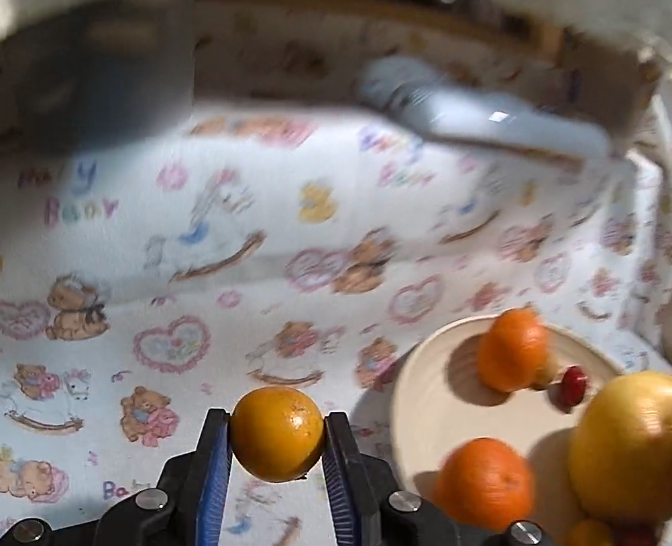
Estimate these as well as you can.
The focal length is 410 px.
(1) Relative to the camera, is the spot at pixel column 398, row 302 farther off than the spot at pixel column 164, row 180? Answer yes or no.
Solution: yes
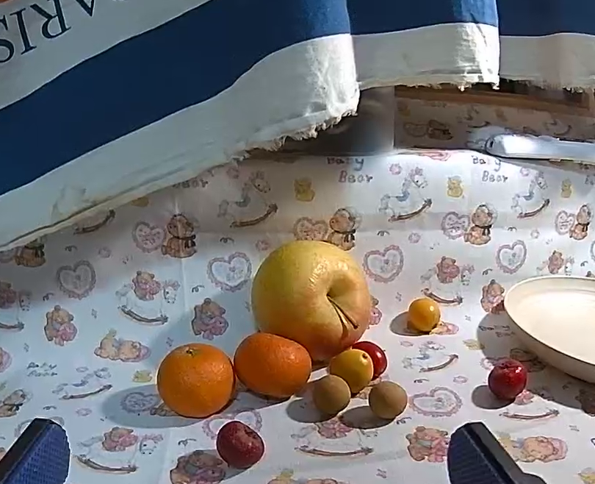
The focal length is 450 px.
(2) Relative to the camera, is the spot at pixel column 471, row 436 farther off than the spot at pixel column 217, row 176? Answer yes or no.
Solution: no
